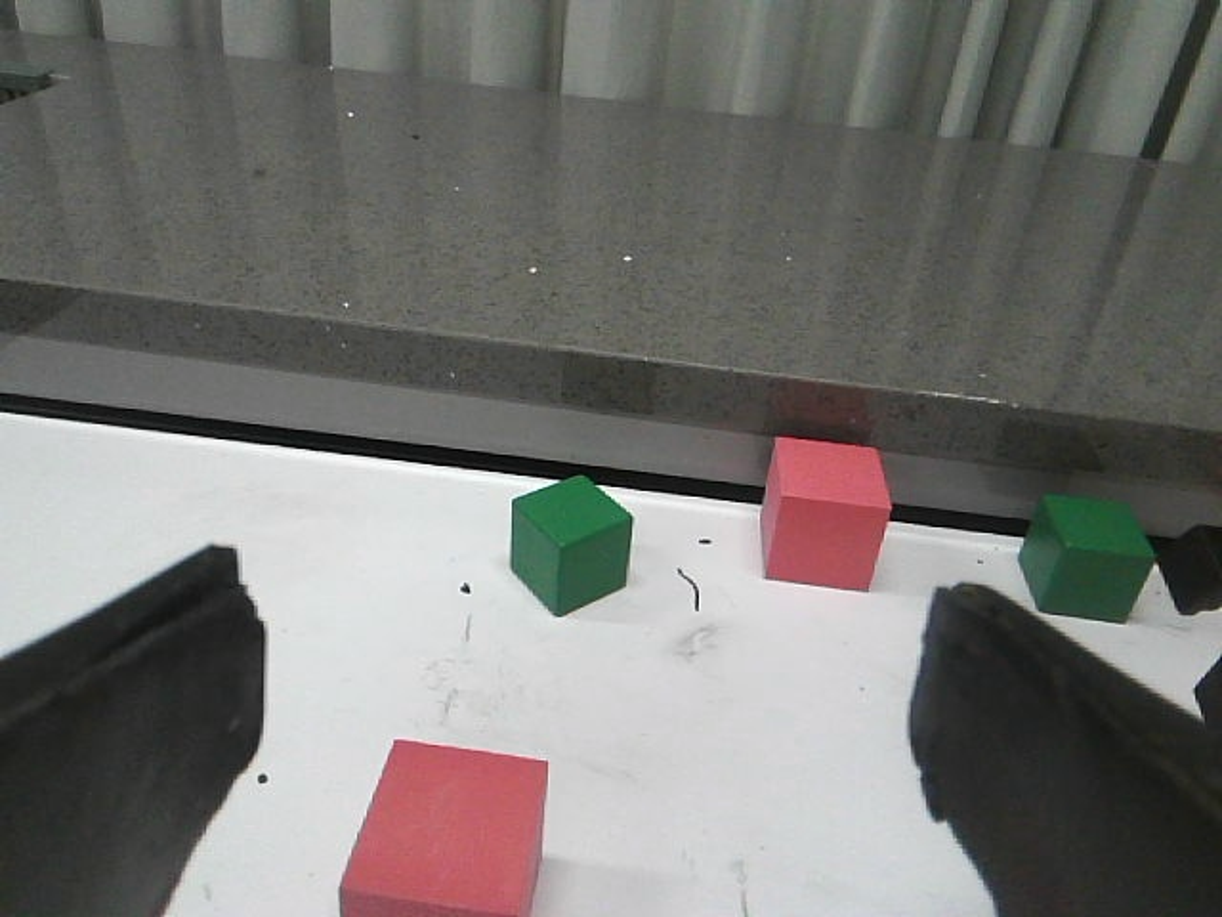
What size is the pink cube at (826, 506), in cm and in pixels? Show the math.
Real size: about 8.1 cm
Endpoints: (816, 582), (836, 444)
Size in pixels = sqrt((836 - 816)^2 + (582 - 444)^2) = 139 px
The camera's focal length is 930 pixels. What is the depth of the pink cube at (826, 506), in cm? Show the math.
Depth = focal length * real size / size in pixels = 930 * 8.1 / 139 = 54.2 cm
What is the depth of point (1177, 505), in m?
0.571
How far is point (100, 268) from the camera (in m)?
0.601
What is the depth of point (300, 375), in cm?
59.5
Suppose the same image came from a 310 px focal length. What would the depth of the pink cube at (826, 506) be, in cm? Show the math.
Depth = focal length * real size / size in pixels = 310 * 8.1 / 139 = 18.1 cm
